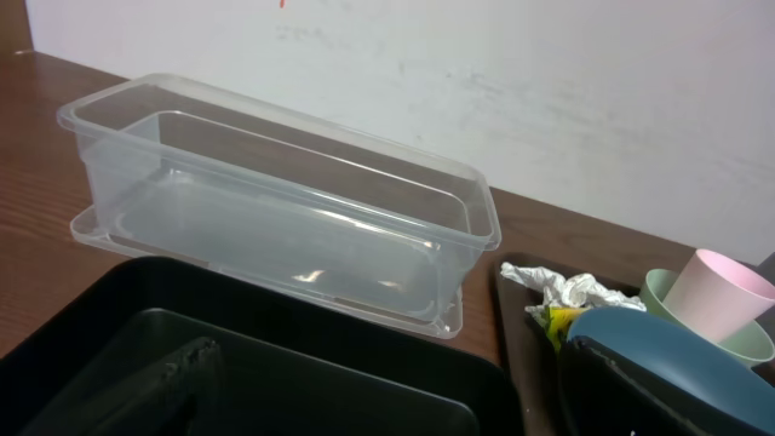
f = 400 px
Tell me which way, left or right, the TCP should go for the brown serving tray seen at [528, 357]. Right.
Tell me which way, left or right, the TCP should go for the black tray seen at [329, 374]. Left.
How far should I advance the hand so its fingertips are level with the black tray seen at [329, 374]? 12.3 cm.
